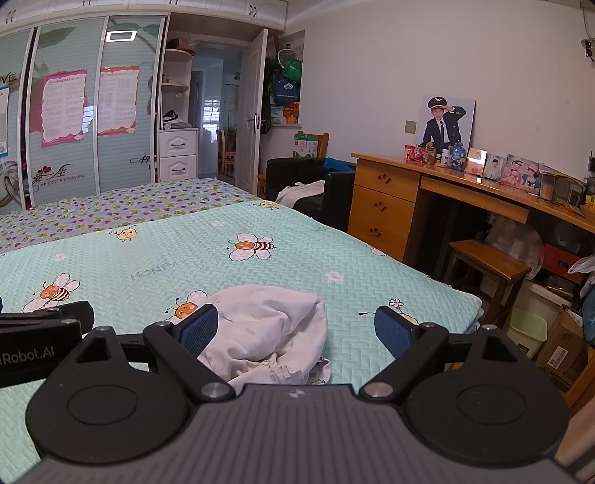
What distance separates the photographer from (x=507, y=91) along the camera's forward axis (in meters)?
1.064

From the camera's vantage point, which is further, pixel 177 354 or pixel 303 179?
pixel 303 179

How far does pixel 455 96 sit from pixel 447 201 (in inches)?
28.79

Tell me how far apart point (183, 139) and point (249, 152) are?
75.9 cm

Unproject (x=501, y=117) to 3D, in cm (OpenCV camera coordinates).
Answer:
(113.6, -71.5, 114.3)

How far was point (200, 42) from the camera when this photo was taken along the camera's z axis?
2.331 metres

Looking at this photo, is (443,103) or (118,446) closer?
(118,446)

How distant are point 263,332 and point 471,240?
3.698 ft

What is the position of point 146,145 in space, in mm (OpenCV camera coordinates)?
(-1378, -885, 2110)

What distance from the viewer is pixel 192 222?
908 millimetres

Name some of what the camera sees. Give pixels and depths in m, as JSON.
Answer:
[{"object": "bedspread", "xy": [298, 268], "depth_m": 0.657}, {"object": "green bin", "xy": [528, 328], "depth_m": 0.873}, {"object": "wooden stool", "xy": [487, 264], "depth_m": 0.889}]

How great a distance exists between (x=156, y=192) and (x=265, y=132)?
5.858 ft

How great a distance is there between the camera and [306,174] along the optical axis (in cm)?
205.0

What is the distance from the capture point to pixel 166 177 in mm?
2285

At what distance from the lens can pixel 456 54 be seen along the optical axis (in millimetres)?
1235

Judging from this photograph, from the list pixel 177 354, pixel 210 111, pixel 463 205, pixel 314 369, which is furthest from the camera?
pixel 210 111

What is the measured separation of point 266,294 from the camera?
44.3cm

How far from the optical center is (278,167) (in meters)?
1.927
